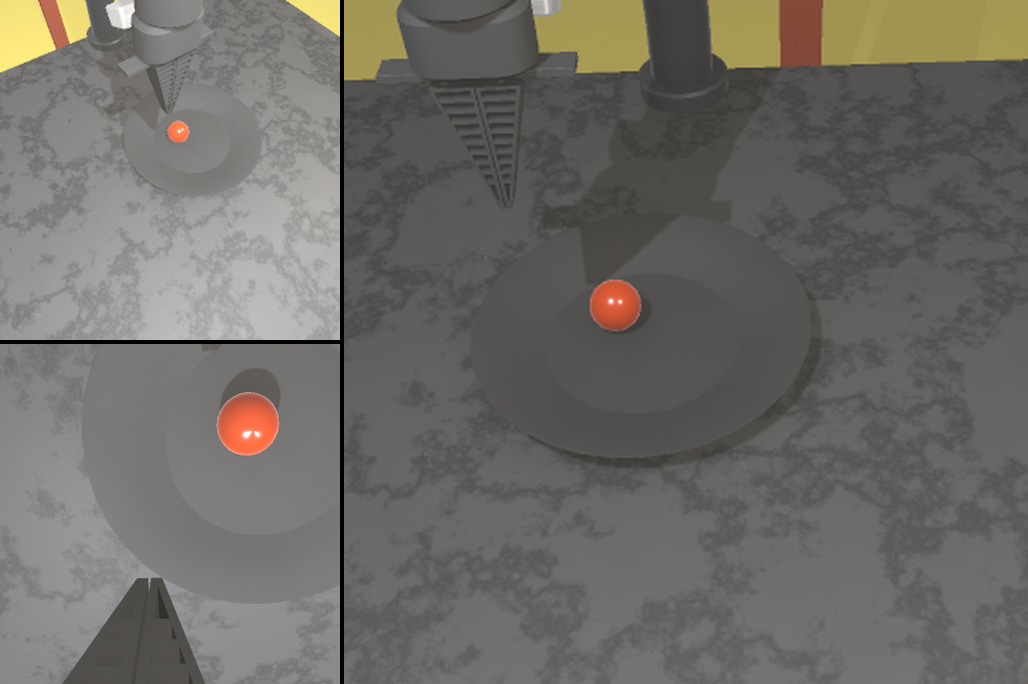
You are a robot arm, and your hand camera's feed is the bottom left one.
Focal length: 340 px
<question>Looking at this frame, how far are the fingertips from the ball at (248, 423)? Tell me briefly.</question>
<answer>About 13.0 cm from the ball at (248, 423).</answer>
